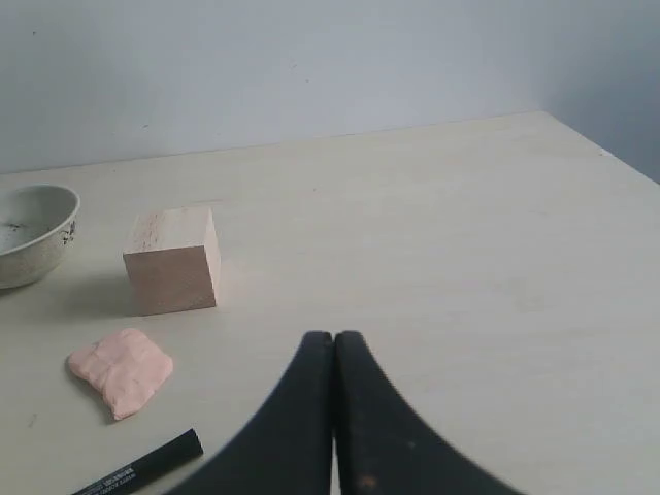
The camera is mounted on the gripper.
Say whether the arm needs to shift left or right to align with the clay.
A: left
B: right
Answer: A: left
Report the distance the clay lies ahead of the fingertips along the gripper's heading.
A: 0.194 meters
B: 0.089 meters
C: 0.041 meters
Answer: A: 0.194 meters
